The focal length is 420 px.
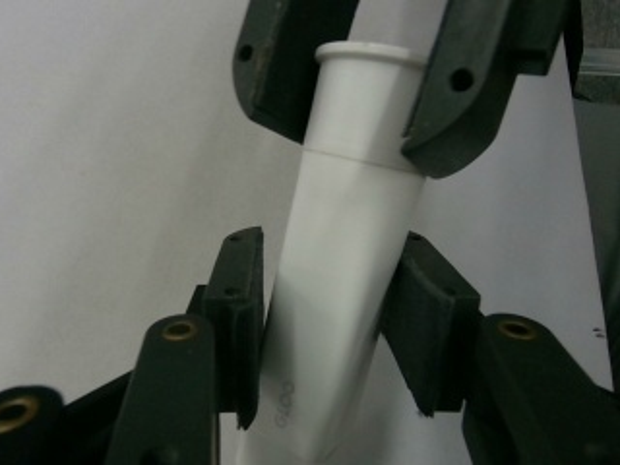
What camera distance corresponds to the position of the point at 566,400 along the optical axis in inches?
2.13

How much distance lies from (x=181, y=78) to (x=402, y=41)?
104 mm

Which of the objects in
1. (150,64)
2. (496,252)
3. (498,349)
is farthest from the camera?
(150,64)

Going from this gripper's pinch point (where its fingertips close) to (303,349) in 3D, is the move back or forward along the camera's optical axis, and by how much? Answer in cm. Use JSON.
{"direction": "back", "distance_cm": 3.2}

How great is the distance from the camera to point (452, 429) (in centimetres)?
11.3

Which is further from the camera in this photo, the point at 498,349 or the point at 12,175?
the point at 12,175

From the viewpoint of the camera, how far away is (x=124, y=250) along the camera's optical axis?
0.147m

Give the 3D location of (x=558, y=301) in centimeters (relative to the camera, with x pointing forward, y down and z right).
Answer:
(12.9, 2.1, 7.4)

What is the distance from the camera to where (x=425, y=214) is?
0.485ft

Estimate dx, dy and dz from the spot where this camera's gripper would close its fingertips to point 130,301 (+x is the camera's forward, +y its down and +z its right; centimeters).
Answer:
(2.4, 1.7, -6.4)

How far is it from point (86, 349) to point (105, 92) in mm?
124

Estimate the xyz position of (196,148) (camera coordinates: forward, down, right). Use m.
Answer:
(0.169, -0.035, -0.047)

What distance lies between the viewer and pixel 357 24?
20.2cm

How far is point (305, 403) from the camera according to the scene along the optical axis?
83 millimetres

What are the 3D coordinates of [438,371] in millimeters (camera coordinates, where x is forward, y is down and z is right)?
(73, 24, 22)

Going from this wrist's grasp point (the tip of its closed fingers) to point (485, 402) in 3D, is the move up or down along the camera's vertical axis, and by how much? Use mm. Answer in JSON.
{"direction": "down", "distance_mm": 20}

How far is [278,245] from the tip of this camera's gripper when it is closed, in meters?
0.030

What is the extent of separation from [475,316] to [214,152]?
0.413 feet

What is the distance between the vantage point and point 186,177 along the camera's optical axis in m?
0.162

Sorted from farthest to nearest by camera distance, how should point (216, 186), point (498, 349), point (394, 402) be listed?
1. point (216, 186)
2. point (394, 402)
3. point (498, 349)

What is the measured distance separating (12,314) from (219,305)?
0.109 m

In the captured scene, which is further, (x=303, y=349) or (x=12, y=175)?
(x=12, y=175)

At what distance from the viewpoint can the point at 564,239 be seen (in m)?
0.140

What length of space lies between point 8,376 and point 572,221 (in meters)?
0.189

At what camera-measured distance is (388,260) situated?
7.8 cm

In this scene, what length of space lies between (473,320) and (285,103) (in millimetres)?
48

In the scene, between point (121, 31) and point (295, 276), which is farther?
point (121, 31)
